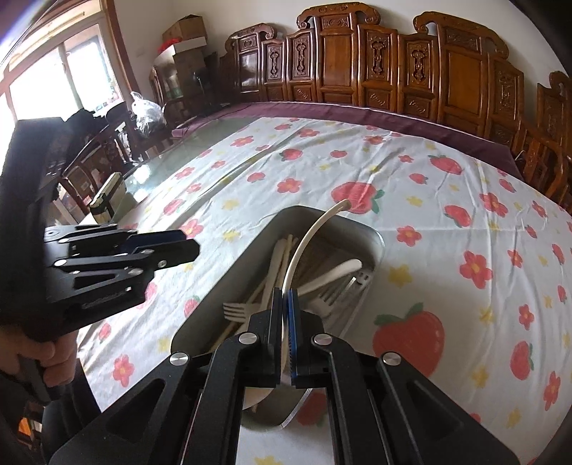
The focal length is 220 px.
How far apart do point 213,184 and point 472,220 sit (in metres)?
0.472

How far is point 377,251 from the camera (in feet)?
0.663

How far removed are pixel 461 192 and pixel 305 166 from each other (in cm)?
30.0

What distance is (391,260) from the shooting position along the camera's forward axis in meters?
0.239

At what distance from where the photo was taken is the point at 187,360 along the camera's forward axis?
0.064 metres

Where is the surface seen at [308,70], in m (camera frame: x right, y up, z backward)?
(0.144, 1.032, -1.031)

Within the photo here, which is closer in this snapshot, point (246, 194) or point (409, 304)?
point (409, 304)

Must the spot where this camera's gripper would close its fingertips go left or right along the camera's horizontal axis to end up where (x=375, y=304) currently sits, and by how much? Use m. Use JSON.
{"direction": "right", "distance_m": 0.093}

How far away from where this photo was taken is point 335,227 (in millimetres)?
236

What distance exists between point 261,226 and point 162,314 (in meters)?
0.186

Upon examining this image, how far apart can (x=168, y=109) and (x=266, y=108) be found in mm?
780

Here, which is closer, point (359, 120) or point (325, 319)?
point (325, 319)

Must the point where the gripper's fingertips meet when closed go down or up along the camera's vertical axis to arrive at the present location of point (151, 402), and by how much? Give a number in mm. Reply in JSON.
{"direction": "down", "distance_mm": 17}

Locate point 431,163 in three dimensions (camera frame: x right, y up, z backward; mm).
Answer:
(299, 158, -356)

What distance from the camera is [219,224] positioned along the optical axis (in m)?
0.334

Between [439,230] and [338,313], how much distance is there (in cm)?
18.8

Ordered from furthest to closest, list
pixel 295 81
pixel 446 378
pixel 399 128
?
pixel 295 81 > pixel 399 128 > pixel 446 378

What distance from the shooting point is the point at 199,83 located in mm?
1239

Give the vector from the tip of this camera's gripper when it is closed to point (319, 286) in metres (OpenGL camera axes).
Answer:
(0.033, -0.008, -0.086)

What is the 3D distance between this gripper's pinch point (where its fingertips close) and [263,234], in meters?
0.115

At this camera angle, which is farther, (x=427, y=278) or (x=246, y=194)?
(x=246, y=194)

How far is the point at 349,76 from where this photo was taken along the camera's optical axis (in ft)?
3.008

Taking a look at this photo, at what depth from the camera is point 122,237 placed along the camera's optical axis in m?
0.139

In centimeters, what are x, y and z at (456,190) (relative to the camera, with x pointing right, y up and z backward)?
(30.6, 9.1, -29.6)

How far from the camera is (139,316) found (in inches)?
9.55

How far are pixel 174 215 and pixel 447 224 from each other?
1.502 feet

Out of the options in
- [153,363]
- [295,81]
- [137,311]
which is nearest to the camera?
[153,363]
